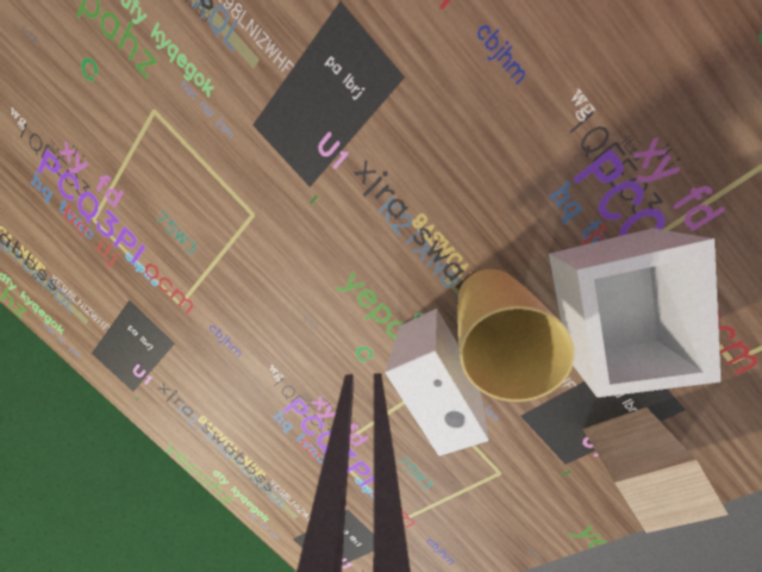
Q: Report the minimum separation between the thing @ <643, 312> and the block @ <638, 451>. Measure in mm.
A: 52
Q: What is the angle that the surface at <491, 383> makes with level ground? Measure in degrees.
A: 89
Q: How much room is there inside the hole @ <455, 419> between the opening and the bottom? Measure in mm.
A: 9
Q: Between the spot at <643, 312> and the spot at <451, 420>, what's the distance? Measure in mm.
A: 148
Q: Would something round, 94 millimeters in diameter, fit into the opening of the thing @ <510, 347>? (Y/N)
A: N.
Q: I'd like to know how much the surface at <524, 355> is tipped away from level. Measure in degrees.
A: 88
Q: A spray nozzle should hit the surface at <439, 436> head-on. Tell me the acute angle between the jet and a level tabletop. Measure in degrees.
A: 90
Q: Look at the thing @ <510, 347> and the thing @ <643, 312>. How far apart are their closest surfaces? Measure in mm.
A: 20
